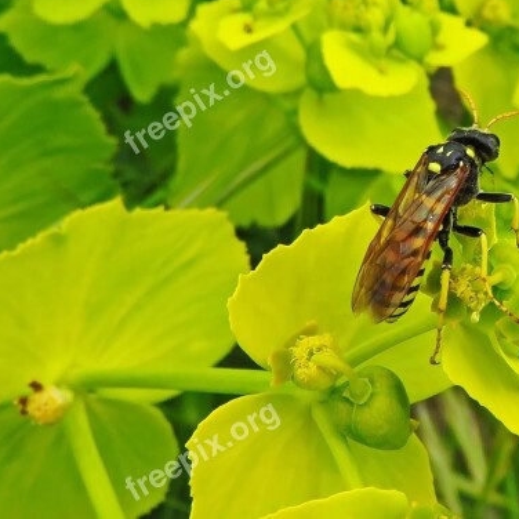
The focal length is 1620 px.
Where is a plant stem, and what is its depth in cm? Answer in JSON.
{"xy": [175, 380], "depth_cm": 10.9}
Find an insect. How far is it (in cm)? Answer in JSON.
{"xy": [429, 224], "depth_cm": 10.4}
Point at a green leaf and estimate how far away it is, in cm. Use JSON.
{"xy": [87, 307], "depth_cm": 12.0}
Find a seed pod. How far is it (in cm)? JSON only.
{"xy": [373, 409], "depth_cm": 10.1}
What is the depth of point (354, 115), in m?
0.13
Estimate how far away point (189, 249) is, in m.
0.12
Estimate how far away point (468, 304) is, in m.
0.10
